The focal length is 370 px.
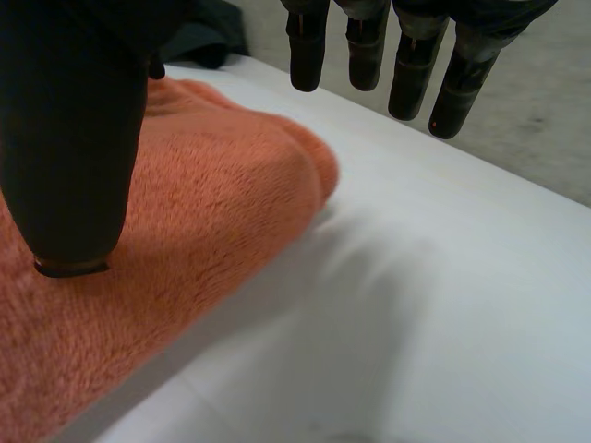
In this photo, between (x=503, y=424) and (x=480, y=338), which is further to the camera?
(x=480, y=338)

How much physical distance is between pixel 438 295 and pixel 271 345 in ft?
0.381

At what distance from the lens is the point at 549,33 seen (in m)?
0.461

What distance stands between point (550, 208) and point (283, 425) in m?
0.445

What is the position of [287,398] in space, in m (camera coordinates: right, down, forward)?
(-0.002, 0.072, 0.145)

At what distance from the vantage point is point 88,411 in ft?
0.414

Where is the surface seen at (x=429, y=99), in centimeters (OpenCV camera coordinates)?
(21.6, -18.7, 56.8)

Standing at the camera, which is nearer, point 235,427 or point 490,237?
point 235,427

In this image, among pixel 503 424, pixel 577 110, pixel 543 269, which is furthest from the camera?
pixel 577 110

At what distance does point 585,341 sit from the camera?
0.736ft

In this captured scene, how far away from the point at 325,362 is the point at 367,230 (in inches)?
4.95

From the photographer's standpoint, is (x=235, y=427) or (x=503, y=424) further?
(x=503, y=424)

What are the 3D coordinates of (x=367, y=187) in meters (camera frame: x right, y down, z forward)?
(0.068, -0.028, 0.330)

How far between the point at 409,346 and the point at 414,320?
2.0 centimetres

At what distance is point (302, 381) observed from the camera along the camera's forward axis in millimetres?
152

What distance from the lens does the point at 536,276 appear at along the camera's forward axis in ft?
0.911

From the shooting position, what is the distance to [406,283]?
0.742 ft

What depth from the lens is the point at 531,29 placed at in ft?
1.542

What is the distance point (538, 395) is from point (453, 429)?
0.199 ft

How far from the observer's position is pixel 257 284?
193mm

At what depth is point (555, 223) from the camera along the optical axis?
1.291ft

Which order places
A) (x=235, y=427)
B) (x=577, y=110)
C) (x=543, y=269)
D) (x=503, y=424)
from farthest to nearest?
(x=577, y=110)
(x=543, y=269)
(x=503, y=424)
(x=235, y=427)

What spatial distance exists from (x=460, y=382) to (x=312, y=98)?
1.580 feet
